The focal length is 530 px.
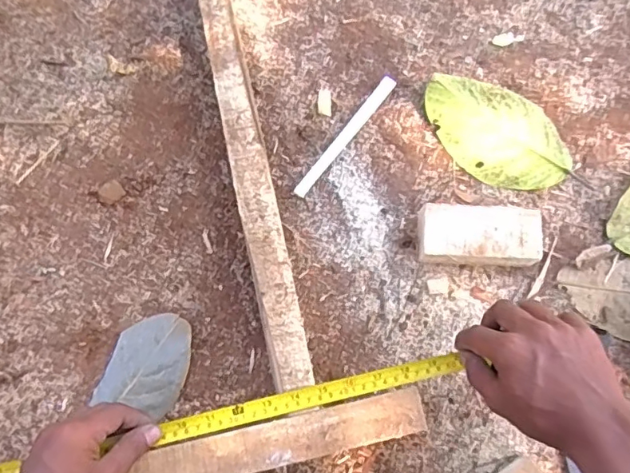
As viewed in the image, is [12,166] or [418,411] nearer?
[418,411]

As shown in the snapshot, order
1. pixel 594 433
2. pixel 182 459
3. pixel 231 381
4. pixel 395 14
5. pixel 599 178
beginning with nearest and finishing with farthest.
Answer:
1. pixel 594 433
2. pixel 182 459
3. pixel 231 381
4. pixel 599 178
5. pixel 395 14

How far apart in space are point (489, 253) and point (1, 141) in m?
0.561

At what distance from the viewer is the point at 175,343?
0.535 m

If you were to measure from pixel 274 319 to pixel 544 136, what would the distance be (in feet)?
1.241

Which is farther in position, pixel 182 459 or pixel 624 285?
pixel 624 285

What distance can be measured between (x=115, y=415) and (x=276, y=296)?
166 mm

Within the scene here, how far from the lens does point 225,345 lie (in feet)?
1.775

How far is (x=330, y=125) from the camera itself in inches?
24.26

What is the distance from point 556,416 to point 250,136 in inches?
14.96

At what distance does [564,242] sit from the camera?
573 mm

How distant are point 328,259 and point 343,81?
0.225 m

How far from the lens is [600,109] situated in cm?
62.4

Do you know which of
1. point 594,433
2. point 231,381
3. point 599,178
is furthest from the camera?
point 599,178

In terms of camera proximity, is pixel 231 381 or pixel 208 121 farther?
pixel 208 121

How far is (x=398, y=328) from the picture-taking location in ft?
1.780

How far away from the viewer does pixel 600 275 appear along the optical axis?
0.557 meters

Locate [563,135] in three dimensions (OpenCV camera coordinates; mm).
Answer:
(294, -119, 615)

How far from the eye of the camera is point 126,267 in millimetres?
570

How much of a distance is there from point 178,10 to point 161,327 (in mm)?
408

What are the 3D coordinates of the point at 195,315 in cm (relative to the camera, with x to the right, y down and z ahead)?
(-12.4, 8.2, 55.0)

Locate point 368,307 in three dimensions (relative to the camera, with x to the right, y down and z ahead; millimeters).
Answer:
(56, 74, 552)

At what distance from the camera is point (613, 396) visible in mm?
365
